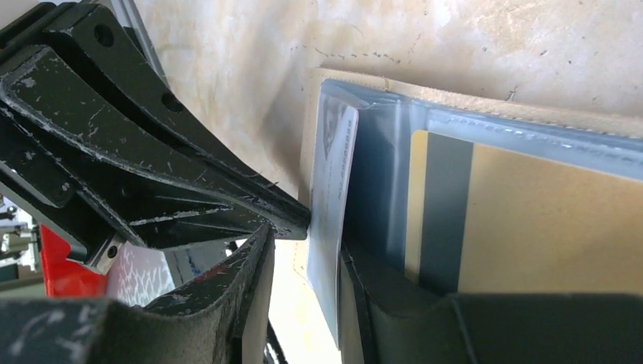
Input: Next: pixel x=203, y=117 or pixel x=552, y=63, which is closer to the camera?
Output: Pixel x=552, y=63.
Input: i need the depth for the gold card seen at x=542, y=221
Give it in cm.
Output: About 9.1 centimeters.
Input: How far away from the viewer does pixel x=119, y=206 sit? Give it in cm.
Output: About 15.1 centimeters.
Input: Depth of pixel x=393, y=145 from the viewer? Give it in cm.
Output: About 12.1 centimeters.
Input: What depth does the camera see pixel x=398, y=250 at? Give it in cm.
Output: About 12.6 centimeters.
